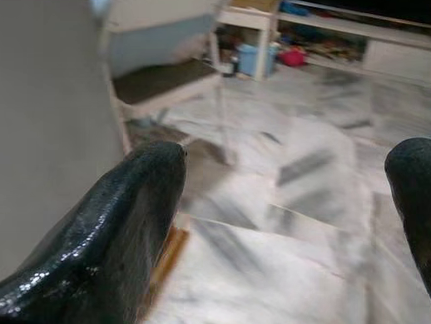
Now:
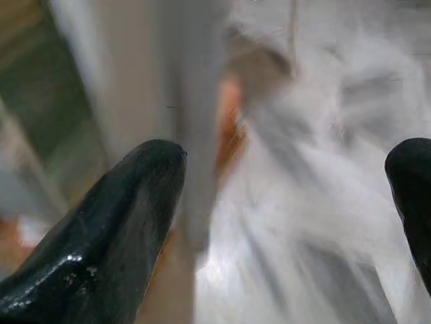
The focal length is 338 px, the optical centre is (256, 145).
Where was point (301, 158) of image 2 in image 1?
[241, 243]
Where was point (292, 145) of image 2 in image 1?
[231, 231]
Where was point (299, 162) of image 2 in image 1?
[239, 248]
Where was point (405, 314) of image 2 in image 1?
out of view
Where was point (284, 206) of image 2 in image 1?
[225, 296]
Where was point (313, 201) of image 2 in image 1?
[254, 286]
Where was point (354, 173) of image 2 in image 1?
[294, 250]
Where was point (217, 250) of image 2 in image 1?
out of view
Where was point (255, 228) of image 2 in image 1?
out of view
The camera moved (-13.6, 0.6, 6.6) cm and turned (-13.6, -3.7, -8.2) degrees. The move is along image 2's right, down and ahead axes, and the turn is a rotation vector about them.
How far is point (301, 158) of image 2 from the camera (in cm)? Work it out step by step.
In image 1: (241, 243)
Lens distortion: small
Without the rotation = (241, 243) rotated by (13.6, 3.7, 8.2) degrees = (255, 159)
Disparity in x = 255 - 301 = -46 px
Pixels from centre = 255 - 256 = -1 px
Depth = (focal length * move right - pixels from centre * move ahead) / disparity = (338 * (-13.6) - (-1) * 6.6) / (-46) = (-4596.8 - (-6.6)) / (-46) = -4590.2 / (-46) = 99.8 cm
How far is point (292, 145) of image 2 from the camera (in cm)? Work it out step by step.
In image 1: (231, 231)
Lens distortion: small
Without the rotation = (231, 231) rotated by (13.6, 3.7, 8.2) degrees = (247, 146)
Disparity in x = 247 - 292 = -45 px
Pixels from centre = 247 - 256 = -9 px
Depth = (focal length * move right - pixels from centre * move ahead) / disparity = (338 * (-13.6) - (-9) * 6.6) / (-45) = (-4596.8 - (-59.4)) / (-45) = -4537.4 / (-45) = 100.8 cm
